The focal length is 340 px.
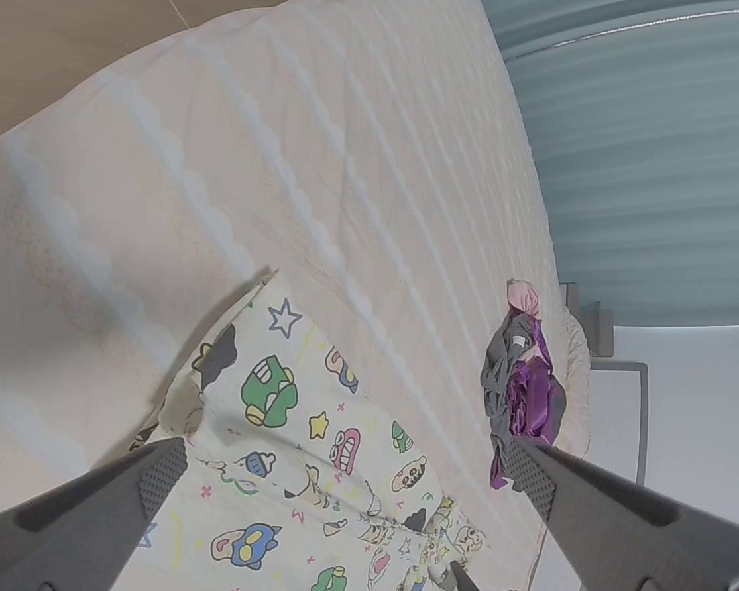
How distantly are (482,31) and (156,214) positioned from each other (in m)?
1.041

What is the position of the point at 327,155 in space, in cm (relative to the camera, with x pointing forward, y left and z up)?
(28.9, 3.6, 12.4)

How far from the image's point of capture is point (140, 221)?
0.164 metres

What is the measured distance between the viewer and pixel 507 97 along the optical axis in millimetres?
908

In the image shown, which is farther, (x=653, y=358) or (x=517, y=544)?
(x=653, y=358)

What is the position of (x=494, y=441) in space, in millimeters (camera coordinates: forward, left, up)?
(647, -252, -294)

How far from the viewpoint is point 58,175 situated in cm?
12.9

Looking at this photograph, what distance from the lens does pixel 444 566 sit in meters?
0.407

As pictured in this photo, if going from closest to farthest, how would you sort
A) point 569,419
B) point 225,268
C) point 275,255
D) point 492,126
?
point 225,268 < point 275,255 < point 492,126 < point 569,419

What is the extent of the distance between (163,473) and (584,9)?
1609 mm

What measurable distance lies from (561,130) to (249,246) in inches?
61.60

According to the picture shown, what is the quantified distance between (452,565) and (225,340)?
0.473 metres

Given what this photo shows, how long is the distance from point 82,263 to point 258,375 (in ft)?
0.406

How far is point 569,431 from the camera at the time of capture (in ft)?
4.467

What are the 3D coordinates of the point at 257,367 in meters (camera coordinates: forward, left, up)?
(0.212, 0.072, -0.047)

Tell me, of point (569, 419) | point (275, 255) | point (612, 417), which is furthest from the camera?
point (612, 417)

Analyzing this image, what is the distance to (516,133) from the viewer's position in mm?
941

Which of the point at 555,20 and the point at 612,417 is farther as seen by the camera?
the point at 612,417

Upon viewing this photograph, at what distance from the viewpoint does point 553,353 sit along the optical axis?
4.324ft

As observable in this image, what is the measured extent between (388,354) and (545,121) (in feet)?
4.754

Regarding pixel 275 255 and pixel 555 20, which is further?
pixel 555 20

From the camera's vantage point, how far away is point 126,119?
0.513 feet

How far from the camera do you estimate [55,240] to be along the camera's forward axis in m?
0.128
